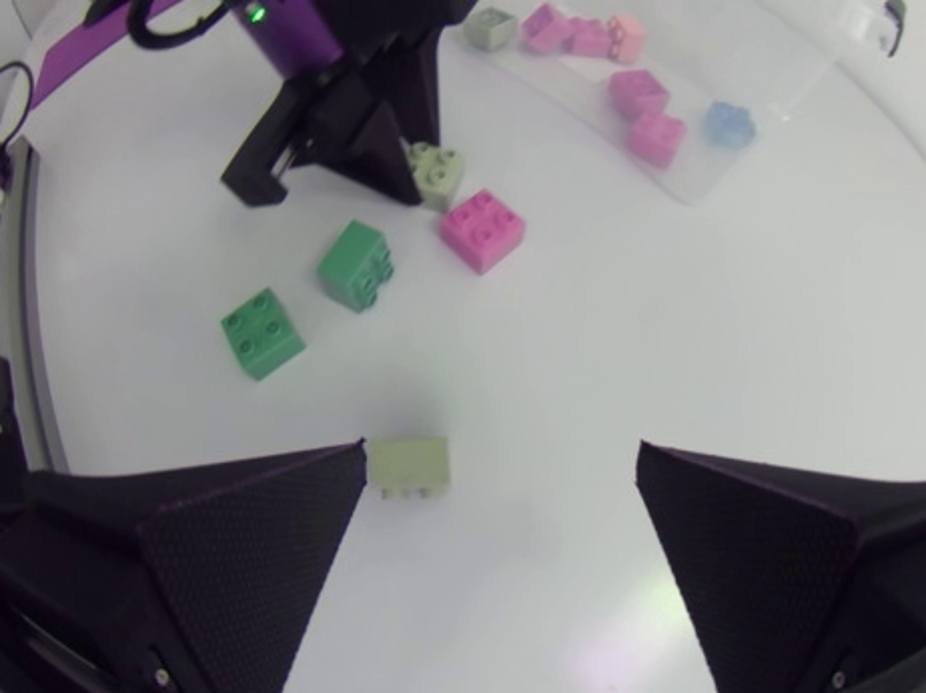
Would a robot that believes the green brick at column 259, row 331 is further left than the pink brick at column 482, row 229 in this view be mistaken? Format: JSON
=> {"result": "no"}
Packing a shelf left to right in the order shown in the photo, does the green brick at column 259, row 331 go in before or after the pink brick at column 482, row 229? Format: JSON
=> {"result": "before"}
